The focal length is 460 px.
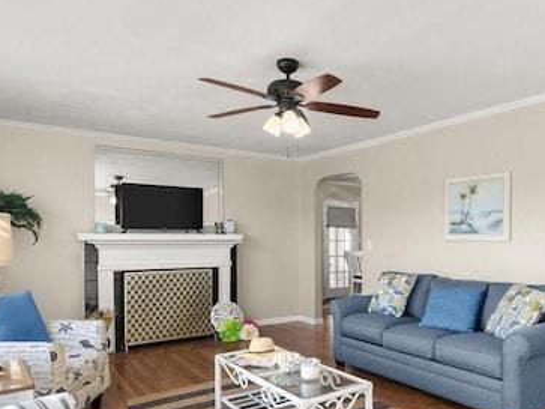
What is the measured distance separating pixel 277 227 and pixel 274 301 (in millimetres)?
1065

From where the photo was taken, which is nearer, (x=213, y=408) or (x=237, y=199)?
(x=213, y=408)

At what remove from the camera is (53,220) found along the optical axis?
5416 mm

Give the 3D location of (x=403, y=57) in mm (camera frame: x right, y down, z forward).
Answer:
(883, -973, 3052)

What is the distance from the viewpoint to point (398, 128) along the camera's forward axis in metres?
4.94

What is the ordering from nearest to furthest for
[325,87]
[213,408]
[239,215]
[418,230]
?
[325,87], [213,408], [418,230], [239,215]

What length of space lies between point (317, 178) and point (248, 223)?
1.15 metres

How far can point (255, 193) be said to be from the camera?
6600 mm

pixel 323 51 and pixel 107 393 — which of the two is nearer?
pixel 323 51

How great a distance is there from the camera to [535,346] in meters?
2.68

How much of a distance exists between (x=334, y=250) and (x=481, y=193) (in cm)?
542

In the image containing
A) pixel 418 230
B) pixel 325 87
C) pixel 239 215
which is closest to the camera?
pixel 325 87

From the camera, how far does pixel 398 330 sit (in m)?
3.61

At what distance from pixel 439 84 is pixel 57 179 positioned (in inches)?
163

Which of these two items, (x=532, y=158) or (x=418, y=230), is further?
(x=418, y=230)

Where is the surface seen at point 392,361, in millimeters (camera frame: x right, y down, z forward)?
(993, 1298, 3599)

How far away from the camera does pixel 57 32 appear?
3001 mm

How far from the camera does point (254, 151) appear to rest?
254 inches

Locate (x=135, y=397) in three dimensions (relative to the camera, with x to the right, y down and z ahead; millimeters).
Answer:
(-1061, 1541, 3756)

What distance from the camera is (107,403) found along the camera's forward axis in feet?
12.0

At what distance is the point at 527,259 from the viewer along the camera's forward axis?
365cm

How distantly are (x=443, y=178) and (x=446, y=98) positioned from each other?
98 centimetres

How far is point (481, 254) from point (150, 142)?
4040 mm
